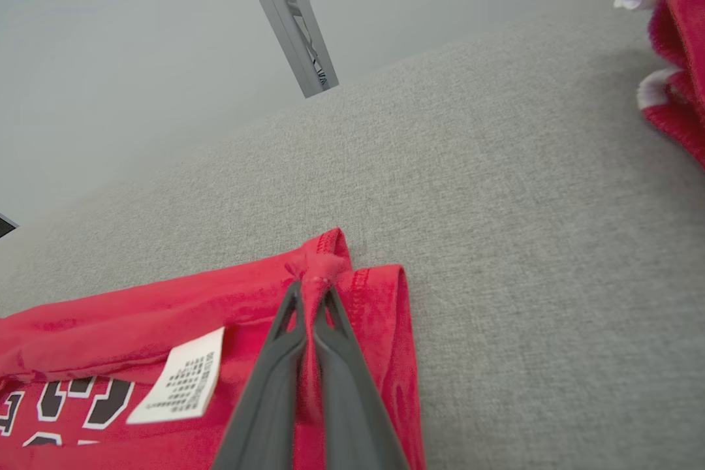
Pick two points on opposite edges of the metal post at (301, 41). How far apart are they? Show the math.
Real span ≈ 6.6 cm
Opposite edges: (283, 50), (320, 32)
Span in pixels = √((320 - 283)² + (50 - 32)²) = 41 px
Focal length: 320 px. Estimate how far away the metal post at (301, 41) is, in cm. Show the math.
Depth = focal length × real span / span in pixels = 320 × 6.6 / 41 = 51.5 cm
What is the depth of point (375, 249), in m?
0.155
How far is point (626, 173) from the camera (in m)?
0.125
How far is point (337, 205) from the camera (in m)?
0.187
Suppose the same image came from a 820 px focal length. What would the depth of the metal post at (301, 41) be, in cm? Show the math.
Depth = focal length × real span / span in pixels = 820 × 6.6 / 41 = 132.0 cm
